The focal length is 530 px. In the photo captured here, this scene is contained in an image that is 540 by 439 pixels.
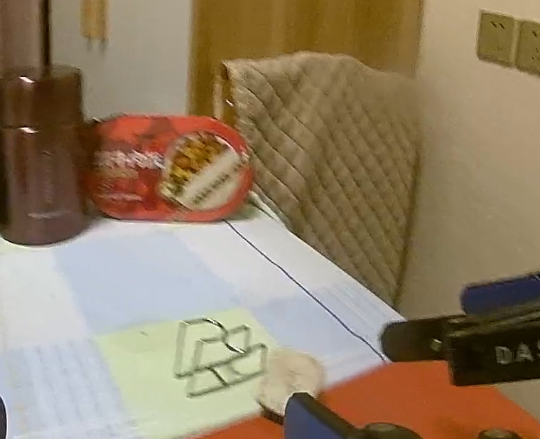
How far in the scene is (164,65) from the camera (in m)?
0.811

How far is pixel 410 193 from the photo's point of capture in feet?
3.309

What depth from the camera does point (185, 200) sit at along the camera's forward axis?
0.650 meters

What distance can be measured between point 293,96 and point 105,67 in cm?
43.9

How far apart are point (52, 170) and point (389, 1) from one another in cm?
69.9

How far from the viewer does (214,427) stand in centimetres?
35.4

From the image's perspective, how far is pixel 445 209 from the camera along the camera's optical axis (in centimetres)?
102.7

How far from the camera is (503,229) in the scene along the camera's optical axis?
0.925m

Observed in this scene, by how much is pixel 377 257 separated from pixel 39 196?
654 millimetres

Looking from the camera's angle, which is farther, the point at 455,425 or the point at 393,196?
the point at 393,196

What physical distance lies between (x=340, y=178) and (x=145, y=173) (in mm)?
373

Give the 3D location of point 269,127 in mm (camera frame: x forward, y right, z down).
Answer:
(780, 2, -135)

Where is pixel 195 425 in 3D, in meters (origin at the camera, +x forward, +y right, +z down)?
(0.354, -0.049, 0.146)

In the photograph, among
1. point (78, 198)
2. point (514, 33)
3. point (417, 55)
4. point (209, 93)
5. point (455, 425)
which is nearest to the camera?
point (455, 425)

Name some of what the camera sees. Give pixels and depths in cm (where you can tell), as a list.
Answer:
- bent wire puzzle (218,357)
- checked cloth (90,311): 46.0 cm

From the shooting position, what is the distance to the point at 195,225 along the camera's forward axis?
65.2cm

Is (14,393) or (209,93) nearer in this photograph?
(14,393)

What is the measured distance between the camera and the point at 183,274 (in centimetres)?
54.7
